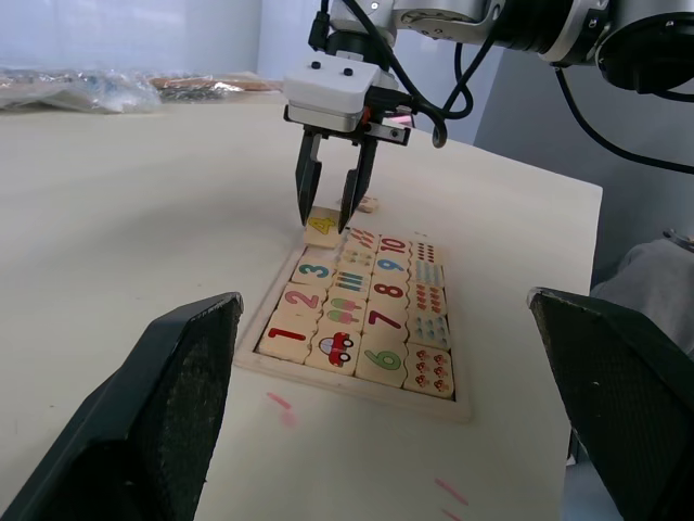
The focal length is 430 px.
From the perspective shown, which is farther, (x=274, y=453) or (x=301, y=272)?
(x=301, y=272)

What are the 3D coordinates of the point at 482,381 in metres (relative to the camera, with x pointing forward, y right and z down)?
(0.250, 0.079, 0.073)

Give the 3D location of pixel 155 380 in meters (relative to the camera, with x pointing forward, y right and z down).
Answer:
(0.061, -0.028, 0.018)

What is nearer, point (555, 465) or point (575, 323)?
point (575, 323)

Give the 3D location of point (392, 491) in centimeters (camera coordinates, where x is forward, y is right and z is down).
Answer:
(17.9, 1.9, 9.9)

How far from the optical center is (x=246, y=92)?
2.535 ft

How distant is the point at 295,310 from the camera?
0.27 meters

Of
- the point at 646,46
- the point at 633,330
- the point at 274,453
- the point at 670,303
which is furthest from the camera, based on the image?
the point at 670,303

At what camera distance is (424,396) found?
0.23m

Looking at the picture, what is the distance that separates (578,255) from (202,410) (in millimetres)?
459

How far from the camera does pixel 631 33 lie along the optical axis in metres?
0.27

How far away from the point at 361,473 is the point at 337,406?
0.119 ft

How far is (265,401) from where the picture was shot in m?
0.21

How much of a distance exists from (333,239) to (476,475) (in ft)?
0.66

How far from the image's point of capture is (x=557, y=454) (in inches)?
8.48

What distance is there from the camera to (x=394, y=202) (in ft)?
1.54

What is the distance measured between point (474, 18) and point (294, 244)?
207 mm

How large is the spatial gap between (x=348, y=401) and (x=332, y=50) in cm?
22.9

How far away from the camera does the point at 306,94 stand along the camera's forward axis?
0.779ft

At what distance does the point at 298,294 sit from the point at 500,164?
21.96 inches

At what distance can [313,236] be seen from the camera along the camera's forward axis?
13.48 inches

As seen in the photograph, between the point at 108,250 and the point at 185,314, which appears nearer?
the point at 185,314

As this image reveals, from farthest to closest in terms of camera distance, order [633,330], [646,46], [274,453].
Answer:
1. [646,46]
2. [274,453]
3. [633,330]
